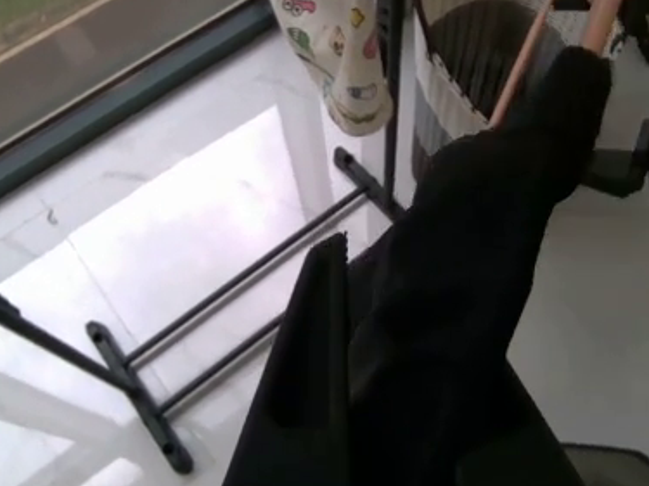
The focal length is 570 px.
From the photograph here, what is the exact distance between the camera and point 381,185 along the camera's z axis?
1.27 metres

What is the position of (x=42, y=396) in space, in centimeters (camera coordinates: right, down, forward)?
(-59.0, 32.3, 115.8)

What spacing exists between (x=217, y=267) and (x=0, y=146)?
0.62m

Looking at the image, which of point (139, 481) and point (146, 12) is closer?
point (139, 481)

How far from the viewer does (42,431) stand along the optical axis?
1.13 meters

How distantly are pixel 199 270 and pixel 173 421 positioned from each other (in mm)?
324

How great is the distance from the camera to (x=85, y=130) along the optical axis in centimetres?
138.3

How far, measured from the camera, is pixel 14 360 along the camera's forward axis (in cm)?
119.4

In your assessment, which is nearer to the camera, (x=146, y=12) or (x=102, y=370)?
(x=102, y=370)

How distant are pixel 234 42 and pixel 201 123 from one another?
0.25 m

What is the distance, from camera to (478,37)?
1.28 metres

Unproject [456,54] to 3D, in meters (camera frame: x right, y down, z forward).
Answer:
(0.294, -0.421, 1.286)

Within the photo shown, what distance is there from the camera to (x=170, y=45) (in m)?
1.47

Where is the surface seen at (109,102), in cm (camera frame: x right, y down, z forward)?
(-53.2, -34.5, 141.1)

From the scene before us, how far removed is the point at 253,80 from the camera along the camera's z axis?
1472 mm

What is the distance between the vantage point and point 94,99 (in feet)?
4.67

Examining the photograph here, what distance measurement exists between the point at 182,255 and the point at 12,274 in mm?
386

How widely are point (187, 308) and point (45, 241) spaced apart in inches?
15.16

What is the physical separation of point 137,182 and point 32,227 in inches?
10.34

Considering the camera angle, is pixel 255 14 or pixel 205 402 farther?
pixel 255 14

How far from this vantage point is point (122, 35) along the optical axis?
1388 mm
